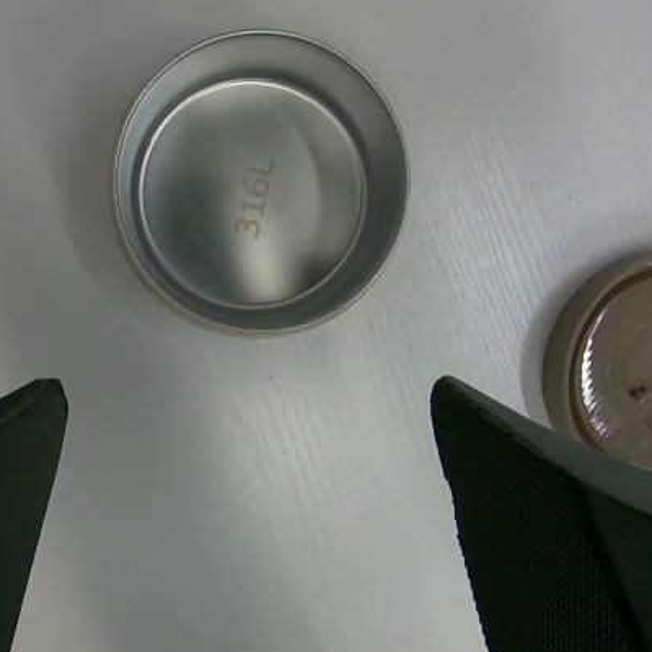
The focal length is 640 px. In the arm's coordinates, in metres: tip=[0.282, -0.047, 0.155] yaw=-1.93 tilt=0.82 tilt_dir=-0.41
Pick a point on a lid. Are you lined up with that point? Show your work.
Lid: at (647, 359)
Where the gripper would land if lowered vertically: (230, 340)
Error right in the picture ≈ 0.195 m
Error up in the picture ≈ -0.010 m
Picture right, in the arm's axes = (cos(yaw), sin(yaw)) = (cos(-1.93), sin(-1.93)) = (-0.352, -0.936)
Picture up, in the arm's axes = (-sin(yaw), cos(yaw)) = (0.936, -0.352)
Move = error right * picture right + error up * picture up = 0.195 * (-0.352, -0.936) + (-0.010) * (0.936, -0.352) = (-0.078, -0.179) m
Goal = tip + move = (0.282, -0.047) + (-0.078, -0.179) = (0.204, -0.226) m
Distance to move = sqrt((-0.078)^2 + (-0.179)^2) = 0.195 m
Lined up (within 0.02 m)? 0.195 >= 0.02, so no
